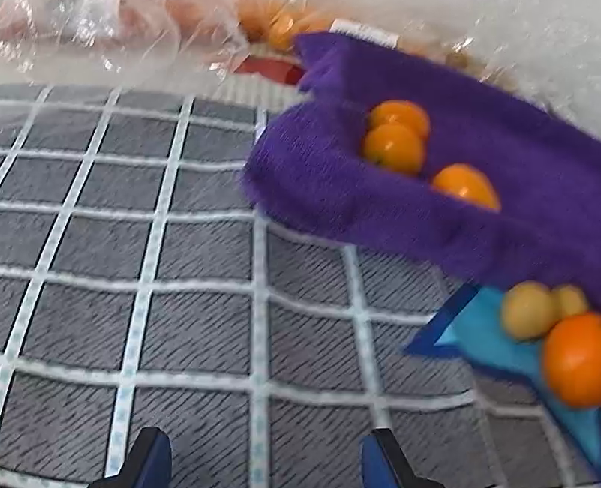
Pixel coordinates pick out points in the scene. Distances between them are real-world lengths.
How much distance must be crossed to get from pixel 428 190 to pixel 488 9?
335 mm

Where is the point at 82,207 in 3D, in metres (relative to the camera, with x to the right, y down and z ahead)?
(-0.094, -0.019, 0.185)

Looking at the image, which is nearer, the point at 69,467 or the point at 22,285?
the point at 69,467

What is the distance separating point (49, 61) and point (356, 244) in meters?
0.216

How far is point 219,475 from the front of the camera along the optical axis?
0.388 ft

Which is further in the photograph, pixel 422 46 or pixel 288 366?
pixel 422 46

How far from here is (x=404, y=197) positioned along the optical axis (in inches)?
7.44

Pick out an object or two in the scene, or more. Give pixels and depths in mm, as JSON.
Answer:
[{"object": "towel", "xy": [499, 161], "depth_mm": 312}]

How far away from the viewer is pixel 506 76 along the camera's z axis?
0.380 metres

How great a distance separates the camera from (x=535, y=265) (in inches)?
7.85

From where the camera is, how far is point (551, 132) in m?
0.353

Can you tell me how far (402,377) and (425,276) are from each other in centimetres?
5.5

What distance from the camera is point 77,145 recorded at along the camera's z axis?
21.3 cm

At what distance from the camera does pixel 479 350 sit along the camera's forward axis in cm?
18.1

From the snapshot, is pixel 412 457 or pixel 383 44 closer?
pixel 412 457

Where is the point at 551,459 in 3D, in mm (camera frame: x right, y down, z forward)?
(101, 79, 148)

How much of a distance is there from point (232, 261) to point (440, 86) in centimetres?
25.4

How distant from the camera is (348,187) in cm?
19.0
